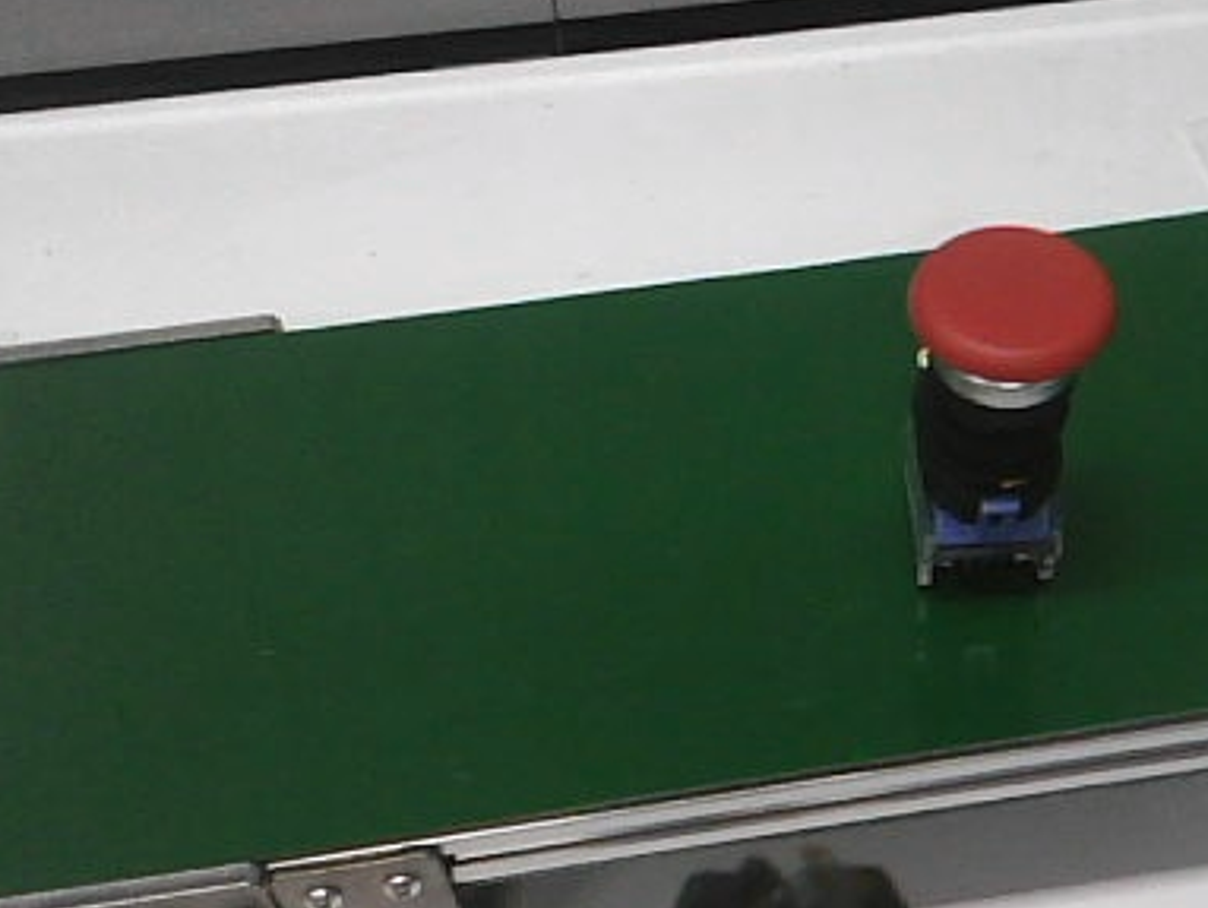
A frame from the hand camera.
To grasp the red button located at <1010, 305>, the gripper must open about 1.5 inches.
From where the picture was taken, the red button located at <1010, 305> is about 11.2 inches away.
